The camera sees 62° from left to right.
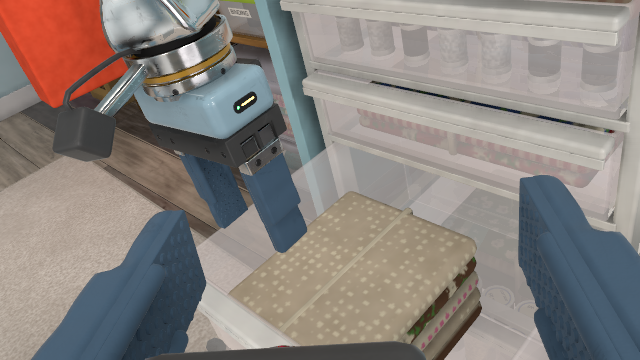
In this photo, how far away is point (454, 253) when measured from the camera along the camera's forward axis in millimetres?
579

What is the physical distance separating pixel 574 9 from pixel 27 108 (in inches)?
97.70

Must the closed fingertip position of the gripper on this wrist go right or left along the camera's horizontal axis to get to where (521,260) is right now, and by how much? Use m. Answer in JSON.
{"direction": "right", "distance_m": 0.048}

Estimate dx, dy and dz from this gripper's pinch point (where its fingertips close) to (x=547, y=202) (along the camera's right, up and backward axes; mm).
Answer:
(47, 11, 26)

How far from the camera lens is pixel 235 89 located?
0.32m

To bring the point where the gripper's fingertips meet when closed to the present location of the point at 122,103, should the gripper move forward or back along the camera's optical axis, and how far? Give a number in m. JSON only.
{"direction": "forward", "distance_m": 0.148}

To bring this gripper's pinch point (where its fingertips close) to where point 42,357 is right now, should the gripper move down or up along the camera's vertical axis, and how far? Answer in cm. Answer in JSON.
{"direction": "down", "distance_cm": 2.0}

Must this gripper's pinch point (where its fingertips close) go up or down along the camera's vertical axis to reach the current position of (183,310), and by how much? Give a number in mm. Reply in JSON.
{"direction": "down", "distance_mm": 20}

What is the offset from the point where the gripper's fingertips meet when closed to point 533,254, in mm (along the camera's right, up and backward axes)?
(45, -3, 22)

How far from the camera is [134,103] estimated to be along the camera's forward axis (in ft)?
7.00

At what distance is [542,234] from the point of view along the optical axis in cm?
12.1

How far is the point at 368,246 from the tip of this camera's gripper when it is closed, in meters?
0.47

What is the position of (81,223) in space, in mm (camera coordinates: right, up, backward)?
(-673, -123, -1503)

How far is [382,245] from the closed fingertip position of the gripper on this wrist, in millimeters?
464

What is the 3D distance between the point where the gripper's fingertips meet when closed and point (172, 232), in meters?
0.05

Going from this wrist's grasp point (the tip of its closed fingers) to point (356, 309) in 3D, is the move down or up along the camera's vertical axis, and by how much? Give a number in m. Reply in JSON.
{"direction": "down", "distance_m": 0.117}

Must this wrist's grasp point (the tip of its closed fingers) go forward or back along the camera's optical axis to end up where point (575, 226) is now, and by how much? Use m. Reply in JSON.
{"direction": "back", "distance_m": 0.038}

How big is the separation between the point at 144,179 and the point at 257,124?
138.5 centimetres

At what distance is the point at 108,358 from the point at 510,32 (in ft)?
1.26

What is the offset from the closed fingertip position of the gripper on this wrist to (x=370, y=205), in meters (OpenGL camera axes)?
(0.055, -0.016, -0.519)
